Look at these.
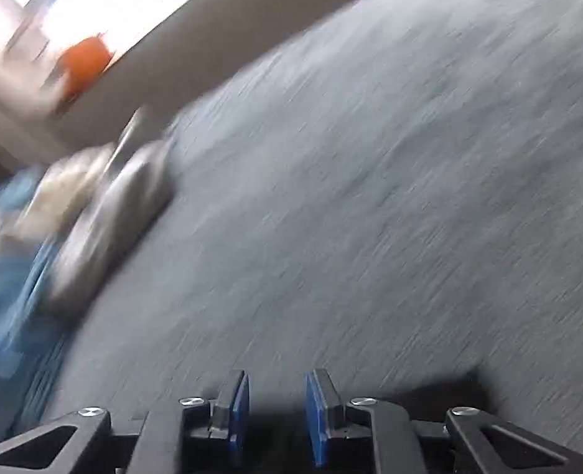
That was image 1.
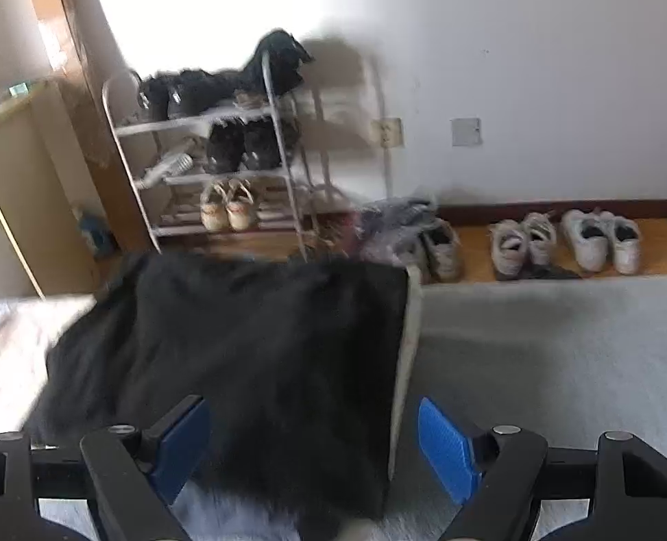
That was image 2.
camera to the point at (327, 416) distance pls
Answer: 32.0 centimetres.
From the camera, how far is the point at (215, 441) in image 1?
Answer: 8.2 centimetres.
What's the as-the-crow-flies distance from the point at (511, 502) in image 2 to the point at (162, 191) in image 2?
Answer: 143.7 centimetres.
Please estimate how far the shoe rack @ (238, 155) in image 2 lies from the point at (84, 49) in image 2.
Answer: 54.0 centimetres.
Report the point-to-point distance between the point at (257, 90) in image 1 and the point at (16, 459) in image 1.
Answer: 48.8 centimetres.
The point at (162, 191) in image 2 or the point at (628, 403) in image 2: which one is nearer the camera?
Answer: The point at (628, 403) in image 2.
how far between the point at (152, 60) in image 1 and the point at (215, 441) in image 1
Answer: 144.5 centimetres.
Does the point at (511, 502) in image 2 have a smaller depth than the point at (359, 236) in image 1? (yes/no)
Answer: Yes.
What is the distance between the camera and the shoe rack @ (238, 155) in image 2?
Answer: 121.0 centimetres.
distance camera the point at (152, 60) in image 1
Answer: 133.7 centimetres.
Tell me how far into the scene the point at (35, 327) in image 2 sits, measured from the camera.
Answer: 55.5 centimetres.
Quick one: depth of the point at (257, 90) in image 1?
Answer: 50.5 centimetres.
